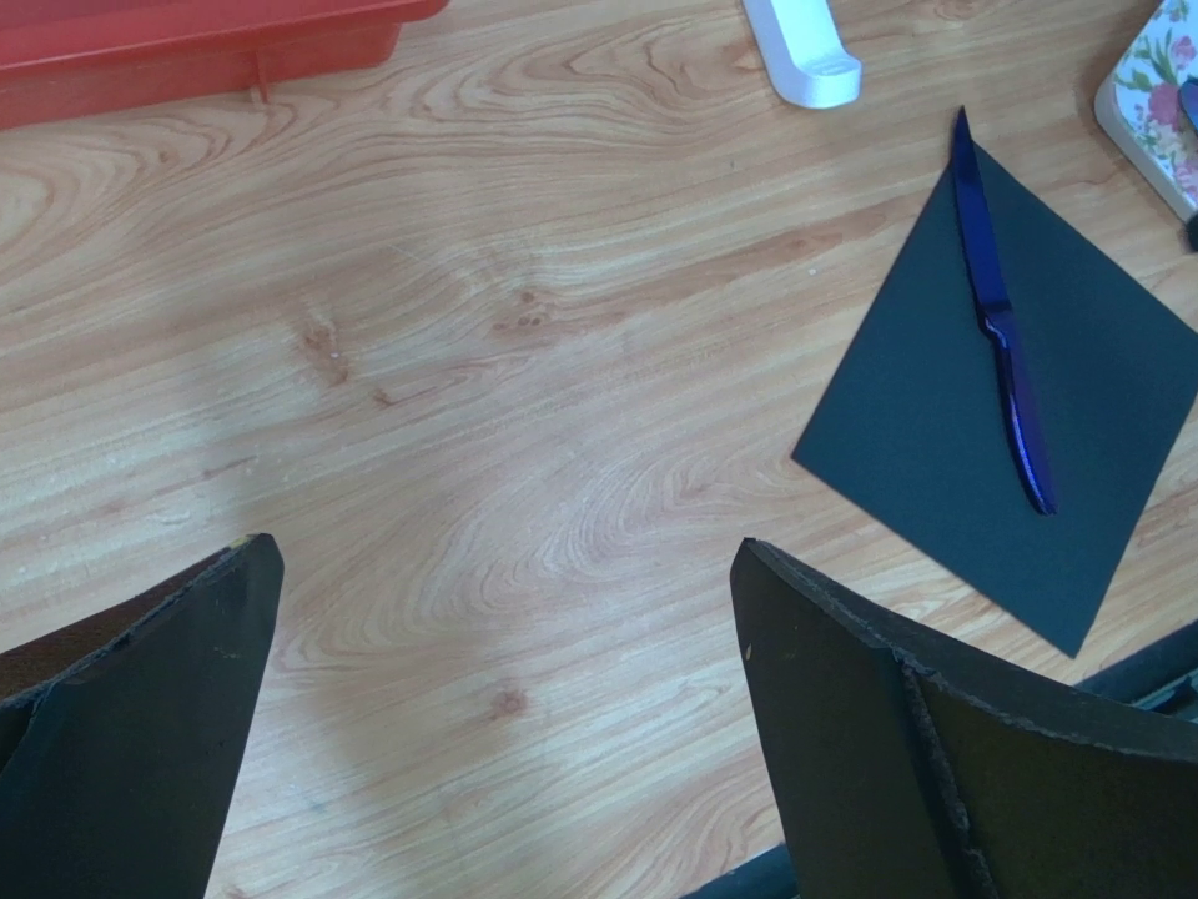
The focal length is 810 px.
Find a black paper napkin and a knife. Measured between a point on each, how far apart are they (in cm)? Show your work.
Black paper napkin: pixel (905, 445), depth ≈ 40.3 cm
Knife: pixel (993, 310), depth ≈ 41.4 cm
Difference across the image ≈ 8.7 cm
Depth difference = 41.4 - 40.3 = 1.1 cm
Straight-line distance = √(difference across the image² + depth difference²) = √(8.7² + 1.1²) = 8.8 cm
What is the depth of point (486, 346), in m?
0.354
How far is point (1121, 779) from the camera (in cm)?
5.5
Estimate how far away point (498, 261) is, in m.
0.356
